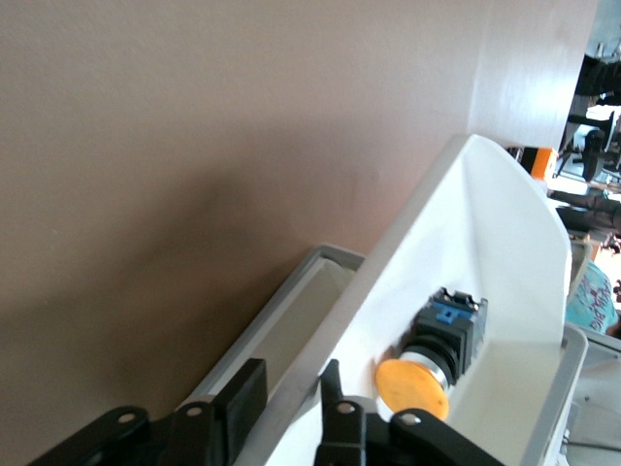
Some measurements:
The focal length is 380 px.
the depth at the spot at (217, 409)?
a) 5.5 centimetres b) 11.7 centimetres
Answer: b
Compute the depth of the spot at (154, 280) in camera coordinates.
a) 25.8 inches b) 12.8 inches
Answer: b
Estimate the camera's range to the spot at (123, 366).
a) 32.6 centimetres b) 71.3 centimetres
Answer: a
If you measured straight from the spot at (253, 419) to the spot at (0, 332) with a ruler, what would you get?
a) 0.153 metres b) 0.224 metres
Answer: b
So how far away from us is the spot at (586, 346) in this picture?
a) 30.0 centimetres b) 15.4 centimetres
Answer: a
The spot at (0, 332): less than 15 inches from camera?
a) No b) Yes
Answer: b
